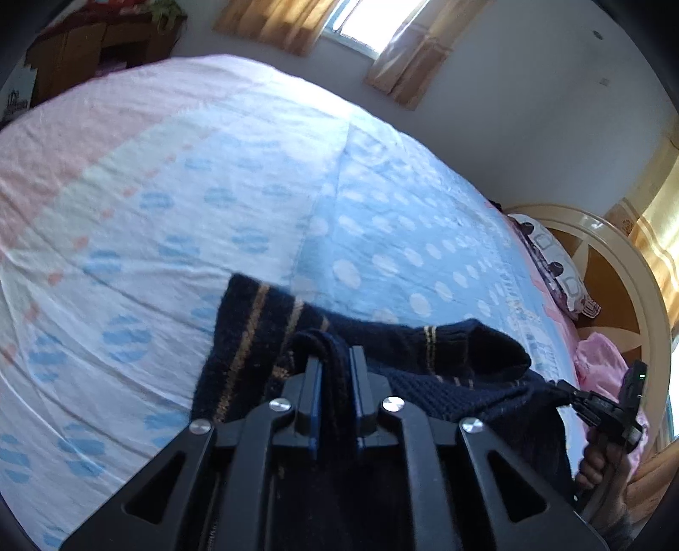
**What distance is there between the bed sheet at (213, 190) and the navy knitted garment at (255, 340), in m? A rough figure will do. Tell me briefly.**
Somewhere around 0.15 m.

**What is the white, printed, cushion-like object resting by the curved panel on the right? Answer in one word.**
Pillow

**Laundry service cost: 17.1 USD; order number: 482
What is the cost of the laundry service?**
17.1 USD

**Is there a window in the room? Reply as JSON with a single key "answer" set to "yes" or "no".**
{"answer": "yes"}

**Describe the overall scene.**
A dark knitted garment with tan stripes lies on a bed with a pale, patterned sheet, and black gripper jaws are at it in the foreground. On the right, a hand holds another black gripper device near the garment. Behind the bed are a curved headboard, pale walls and a window with golden curtains.

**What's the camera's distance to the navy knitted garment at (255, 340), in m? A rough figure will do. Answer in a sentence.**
I'd estimate 0.12 m.

